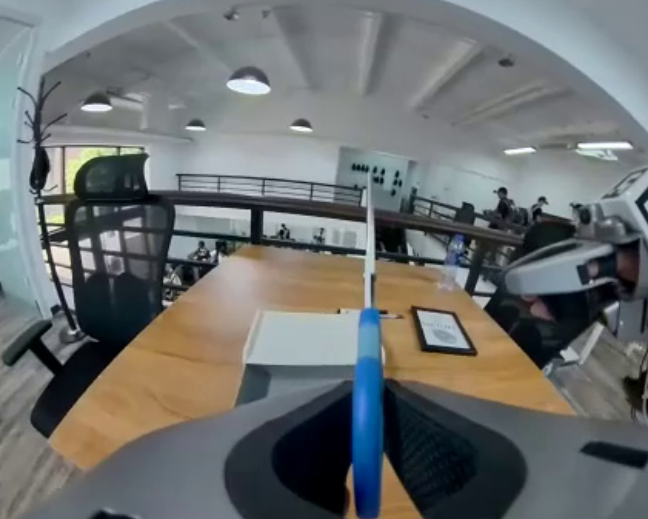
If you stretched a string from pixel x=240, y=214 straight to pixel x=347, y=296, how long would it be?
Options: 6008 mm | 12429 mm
6008 mm
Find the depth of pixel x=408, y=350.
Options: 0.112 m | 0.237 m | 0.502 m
0.502 m
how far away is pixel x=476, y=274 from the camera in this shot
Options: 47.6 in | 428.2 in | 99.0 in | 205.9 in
47.6 in
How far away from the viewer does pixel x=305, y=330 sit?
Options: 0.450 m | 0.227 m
0.450 m
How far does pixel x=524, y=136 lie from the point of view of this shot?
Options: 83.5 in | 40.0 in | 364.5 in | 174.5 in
174.5 in
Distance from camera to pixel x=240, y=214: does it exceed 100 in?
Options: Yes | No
Yes
